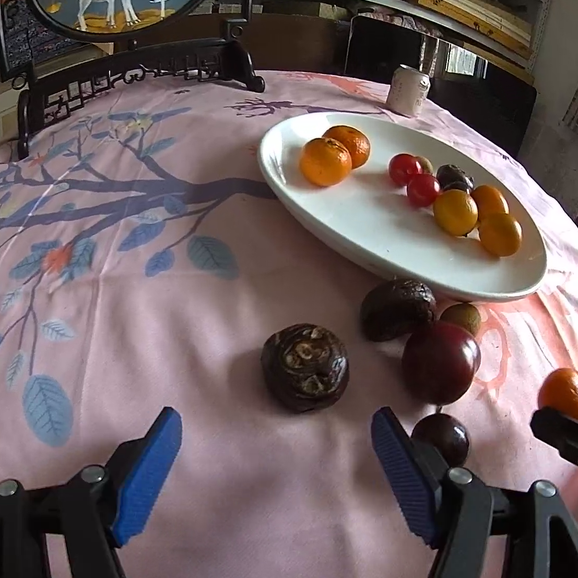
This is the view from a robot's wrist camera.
Operator: Tell me how wide the dark wrinkled fruit is. Answer in metres.
Robot: 0.037
Operator: Which is nearer to us in this shot, the dark wrinkled fruit or the small longan?
Robot: dark wrinkled fruit
Operator: distance from the red plum near x=440, y=361 to the small longan near x=461, y=318 in metres?
Robot: 0.044
